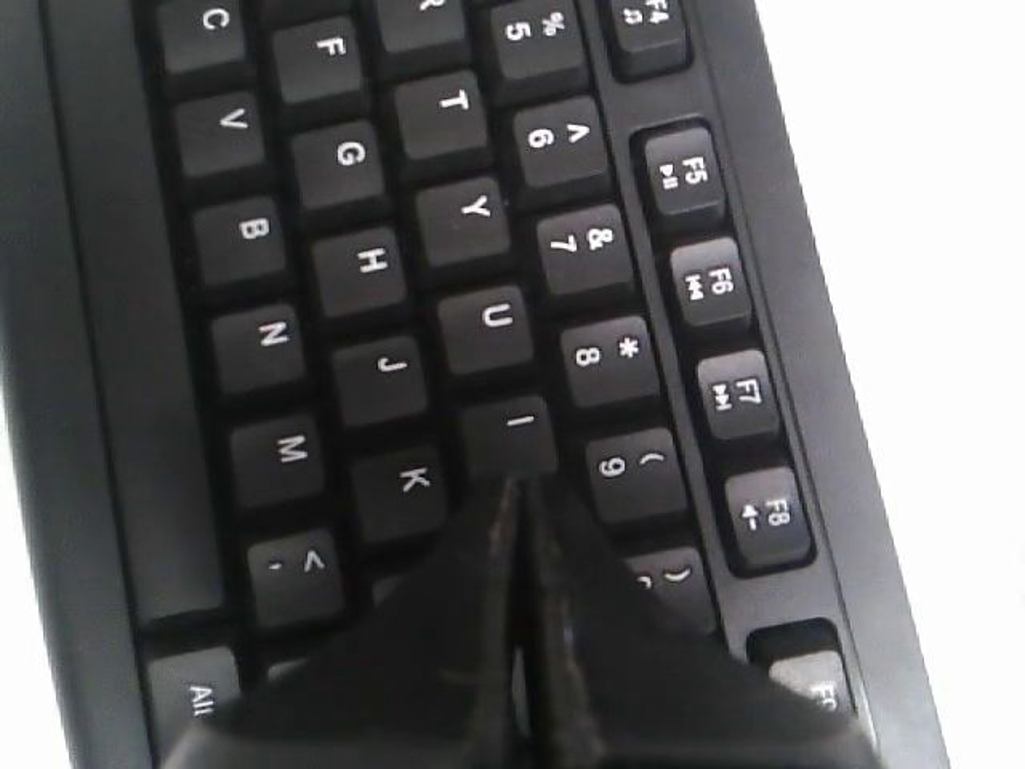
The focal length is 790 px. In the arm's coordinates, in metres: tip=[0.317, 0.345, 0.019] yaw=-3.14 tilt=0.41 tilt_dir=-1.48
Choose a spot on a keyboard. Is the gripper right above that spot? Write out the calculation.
Keyboard: pixel (450, 244)
Where the gripper would land: (521, 558)
Offset right in the picture ≈ -0.014 m
Offset up in the picture ≈ 0.053 m
Picture right, in the arm's axes = (cos(yaw), sin(yaw)) = (cos(-3.14), sin(-3.14)) = (-1.000, -0.002)
Picture up, in the arm's axes = (-sin(yaw), cos(yaw)) = (0.002, -1.000)
Move = offset right · picture right + offset up · picture up = -0.014 · (-1.000, -0.002) + 0.053 · (0.002, -1.000) = (0.014, -0.053) m
New position = tip + move = (0.317, 0.345) + (0.014, -0.053) = (0.331, 0.292) m
Length of the move = √(0.014² + (-0.053)²) = 0.055 m
Lined up (within 0.02 m)? 0.055 ≥ 0.02, so no
